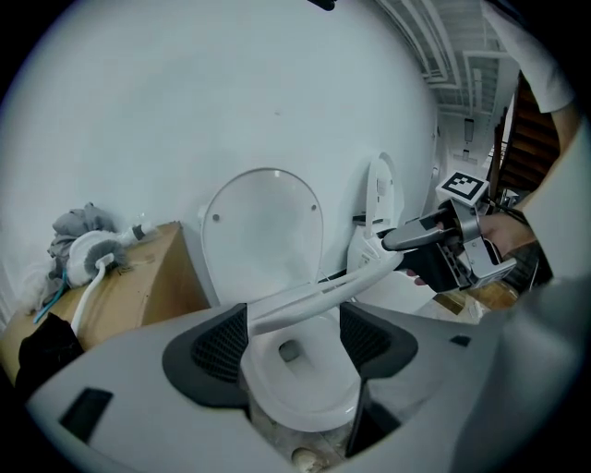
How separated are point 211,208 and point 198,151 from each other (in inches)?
10.95

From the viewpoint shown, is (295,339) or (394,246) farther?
(295,339)

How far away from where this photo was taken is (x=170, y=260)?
0.933 ft

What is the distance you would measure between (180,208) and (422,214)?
3315mm

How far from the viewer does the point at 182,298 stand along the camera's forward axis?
0.300 metres

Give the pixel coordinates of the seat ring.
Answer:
(323, 293)

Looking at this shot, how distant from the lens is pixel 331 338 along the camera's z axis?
410mm

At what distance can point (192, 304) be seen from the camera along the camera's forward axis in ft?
1.196

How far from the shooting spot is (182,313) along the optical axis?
269 mm

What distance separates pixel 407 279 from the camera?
0.597 meters

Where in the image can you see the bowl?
[295,389]

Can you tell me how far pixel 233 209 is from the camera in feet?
1.015

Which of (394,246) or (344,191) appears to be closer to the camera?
(394,246)

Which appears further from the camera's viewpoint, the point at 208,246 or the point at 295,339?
the point at 295,339

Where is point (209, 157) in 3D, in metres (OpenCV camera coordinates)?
(-0.294, -0.271, 0.402)

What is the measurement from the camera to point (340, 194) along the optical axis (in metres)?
0.781

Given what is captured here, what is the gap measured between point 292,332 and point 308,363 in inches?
5.67

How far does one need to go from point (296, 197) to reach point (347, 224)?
0.650 meters

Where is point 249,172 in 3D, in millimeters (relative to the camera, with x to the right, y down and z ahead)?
(-104, -149, 303)
